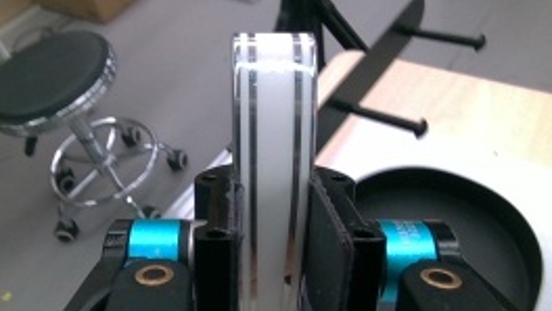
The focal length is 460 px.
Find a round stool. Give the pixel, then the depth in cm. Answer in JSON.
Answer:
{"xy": [47, 80], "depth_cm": 94.5}

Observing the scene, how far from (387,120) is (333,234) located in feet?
0.457

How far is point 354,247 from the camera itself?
3.07 inches

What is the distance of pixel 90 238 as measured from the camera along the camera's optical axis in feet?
3.881

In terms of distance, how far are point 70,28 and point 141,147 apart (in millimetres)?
1022

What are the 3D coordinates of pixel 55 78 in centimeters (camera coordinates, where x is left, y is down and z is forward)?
(47.7, -16.8, 94.5)

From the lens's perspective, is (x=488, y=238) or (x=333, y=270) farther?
(x=488, y=238)

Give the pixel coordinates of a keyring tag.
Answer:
(274, 184)

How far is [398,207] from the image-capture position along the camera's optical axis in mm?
397

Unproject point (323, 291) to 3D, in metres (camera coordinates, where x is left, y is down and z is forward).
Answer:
(-0.009, 0.026, 0.087)

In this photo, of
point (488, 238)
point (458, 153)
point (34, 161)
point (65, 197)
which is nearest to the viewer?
point (488, 238)

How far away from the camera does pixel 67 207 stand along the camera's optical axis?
4.083ft

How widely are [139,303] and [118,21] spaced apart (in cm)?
208.4

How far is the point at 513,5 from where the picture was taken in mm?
1618

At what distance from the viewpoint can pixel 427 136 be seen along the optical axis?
45.5cm

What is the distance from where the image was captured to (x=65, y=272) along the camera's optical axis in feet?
3.679

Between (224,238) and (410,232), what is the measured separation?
0.035 m

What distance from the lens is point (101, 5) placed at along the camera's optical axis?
1.916 metres

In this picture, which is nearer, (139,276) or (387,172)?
(139,276)
